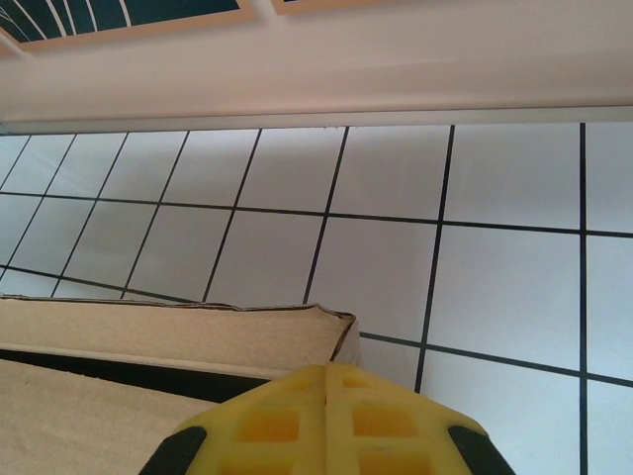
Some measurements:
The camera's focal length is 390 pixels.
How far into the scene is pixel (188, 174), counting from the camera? 43.6 cm
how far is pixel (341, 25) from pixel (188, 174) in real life 22.5 cm
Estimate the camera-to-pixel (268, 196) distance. 38.6 cm
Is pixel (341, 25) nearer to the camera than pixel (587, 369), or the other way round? pixel (587, 369)
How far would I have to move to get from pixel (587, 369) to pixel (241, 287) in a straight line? 26.7 cm
